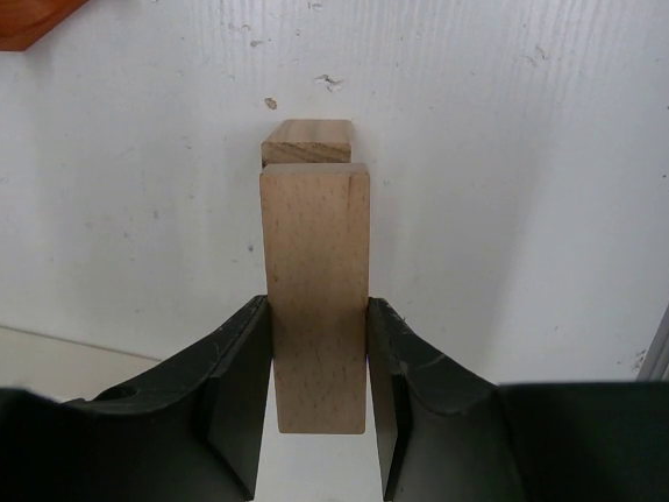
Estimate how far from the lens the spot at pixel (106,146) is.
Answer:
Roughly 21.0 centimetres
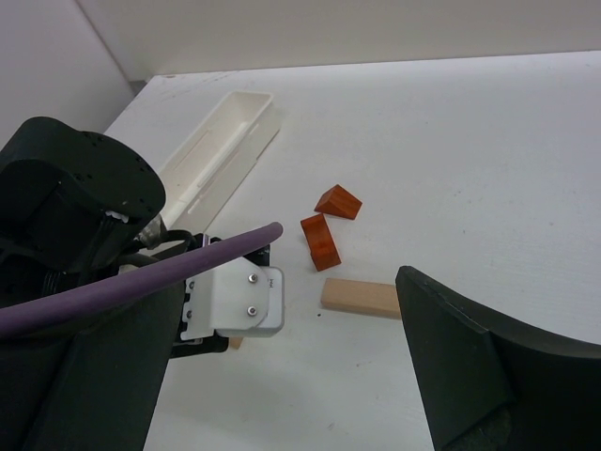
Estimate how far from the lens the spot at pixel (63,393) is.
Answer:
Roughly 7.5 centimetres
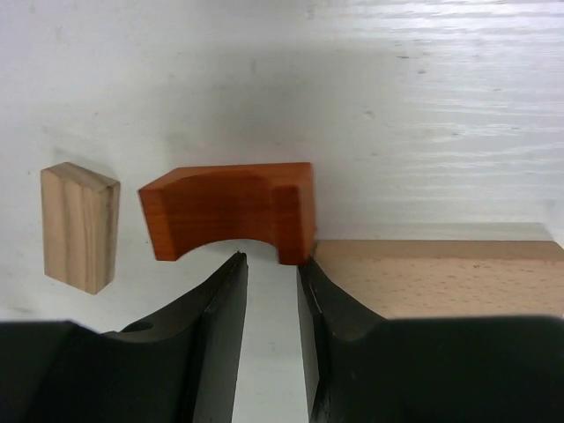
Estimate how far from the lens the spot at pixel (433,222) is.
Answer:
Roughly 13.4 centimetres
